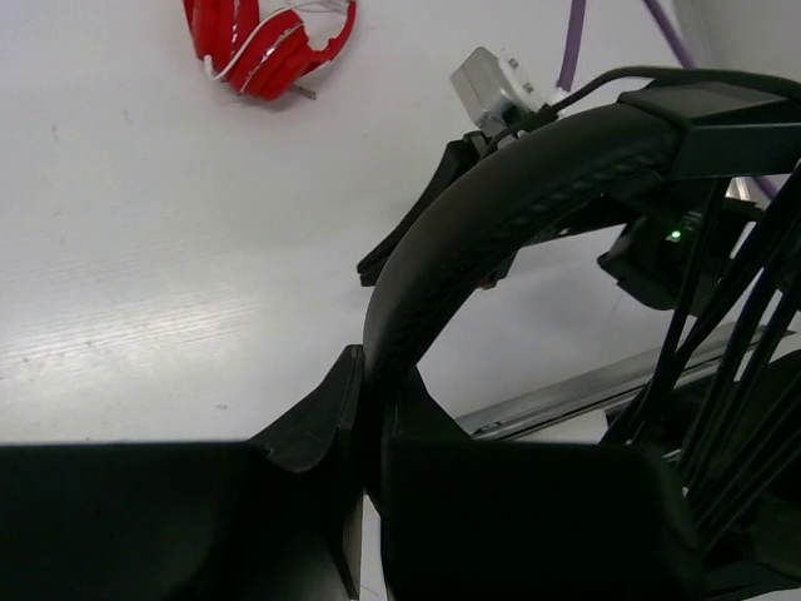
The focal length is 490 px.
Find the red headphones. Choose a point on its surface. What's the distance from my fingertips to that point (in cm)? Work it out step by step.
Where the fingertips would meet: at (380, 360), depth ~ 14.9 cm
Red headphones: at (263, 56), depth ~ 44.6 cm
Forward = object depth - fingertip depth = 44.6 - 14.9 = 29.7 cm
Right of the fingertips ~ -11.9 cm
Down from the fingertips ~ -24.3 cm
Straight-line distance = sqrt(forward**2 + right**2 + down**2) = sqrt(29.7**2 + (-11.9)**2 + (-24.3)**2) = 40.2 cm
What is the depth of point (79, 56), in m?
0.466
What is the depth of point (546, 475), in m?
0.032
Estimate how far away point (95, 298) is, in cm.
45.3
